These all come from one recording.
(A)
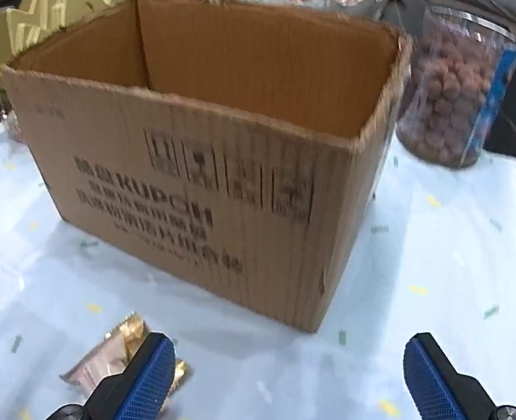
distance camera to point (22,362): 0.220 meters
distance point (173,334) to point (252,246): 0.096 meters
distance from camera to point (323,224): 0.156 meters
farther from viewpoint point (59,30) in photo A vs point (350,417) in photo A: point (59,30) in photo A
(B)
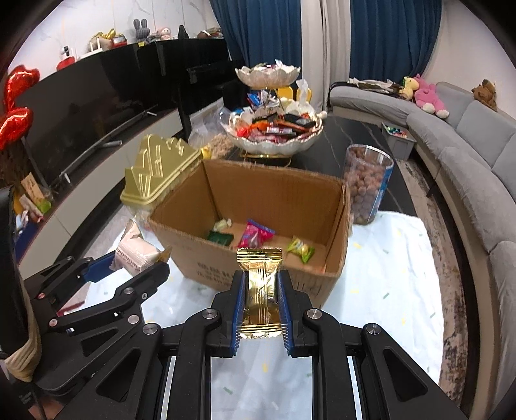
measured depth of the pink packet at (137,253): 0.137 meters
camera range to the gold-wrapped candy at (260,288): 0.115 meters
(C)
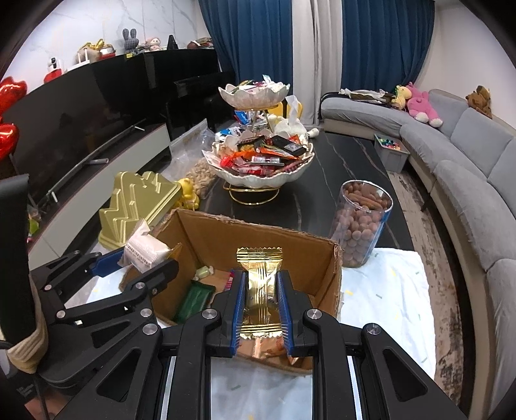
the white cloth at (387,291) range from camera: 0.308 meters
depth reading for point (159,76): 1.282 meters
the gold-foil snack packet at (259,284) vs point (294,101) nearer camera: the gold-foil snack packet at (259,284)
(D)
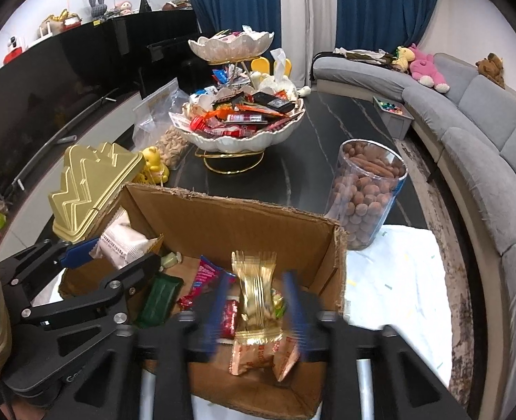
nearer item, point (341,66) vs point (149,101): point (149,101)
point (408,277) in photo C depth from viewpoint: 0.317 meters
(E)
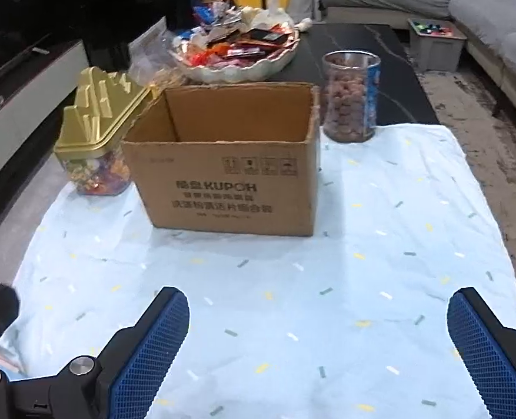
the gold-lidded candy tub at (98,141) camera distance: 0.532 meters
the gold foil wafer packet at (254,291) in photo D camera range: 0.115 meters
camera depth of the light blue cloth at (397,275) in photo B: 0.297 meters
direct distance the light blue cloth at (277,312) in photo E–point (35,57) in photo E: 1.946 meters
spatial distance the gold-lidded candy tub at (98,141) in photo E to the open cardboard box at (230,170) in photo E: 0.262 meters
